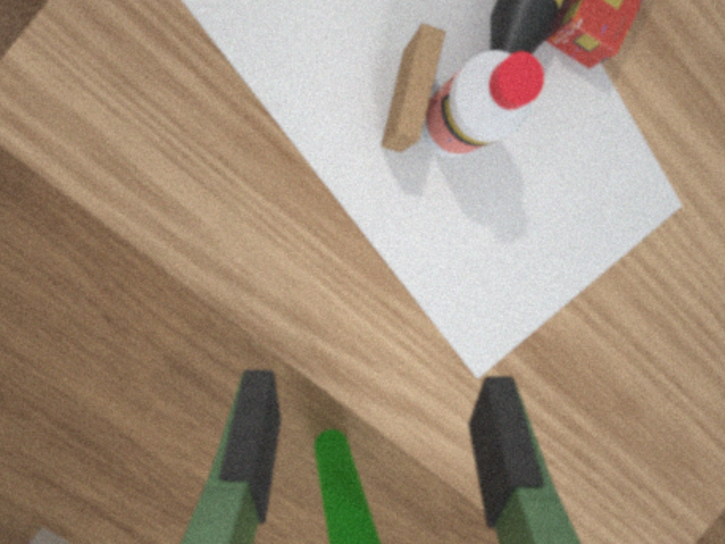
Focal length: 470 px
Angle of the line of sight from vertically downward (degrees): 11
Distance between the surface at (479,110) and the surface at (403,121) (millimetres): 56
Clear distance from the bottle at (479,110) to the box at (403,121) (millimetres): 9
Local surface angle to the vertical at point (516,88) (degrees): 90
